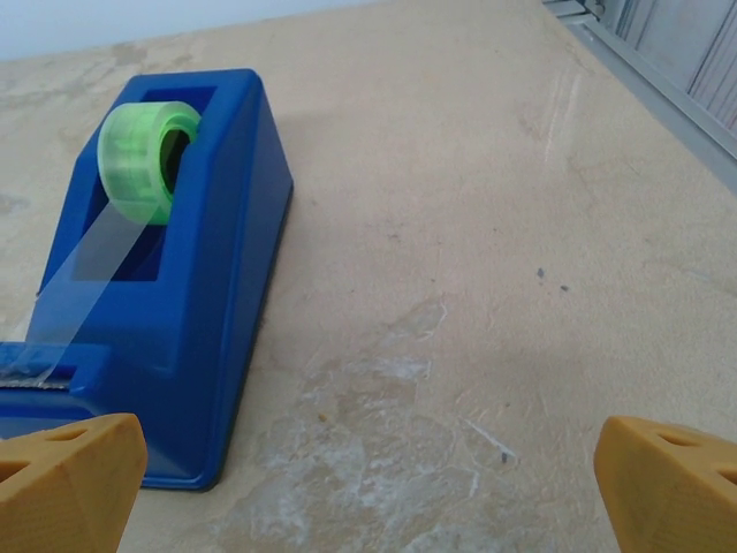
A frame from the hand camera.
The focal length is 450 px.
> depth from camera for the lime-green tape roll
14.4 centimetres
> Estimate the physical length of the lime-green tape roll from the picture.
3.9 centimetres
